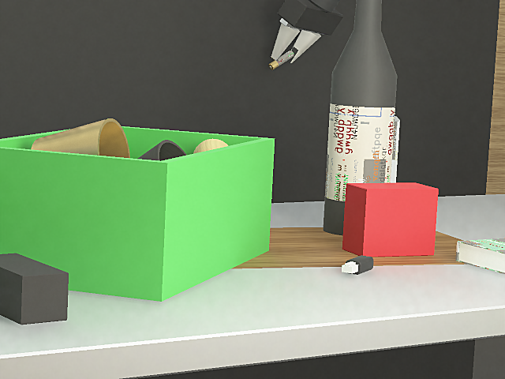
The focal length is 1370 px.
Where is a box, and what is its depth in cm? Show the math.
Position in the image: (390, 219)
Opposite edges: (344, 220), (435, 220)
Span in the image = 435 − 344 = 91 px
Real span ≈ 9.8 cm
Distance = focal length × real span ÷ span in the image = 1370 × 9.8 ÷ 91 = 147.5 cm
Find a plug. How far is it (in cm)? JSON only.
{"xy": [358, 264], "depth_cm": 135.5}
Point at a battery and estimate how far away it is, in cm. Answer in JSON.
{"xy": [281, 60], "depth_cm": 202.2}
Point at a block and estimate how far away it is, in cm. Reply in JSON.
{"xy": [31, 290], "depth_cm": 107.5}
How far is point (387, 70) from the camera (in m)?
1.574
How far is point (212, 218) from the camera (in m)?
1.285
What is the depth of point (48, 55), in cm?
184.9
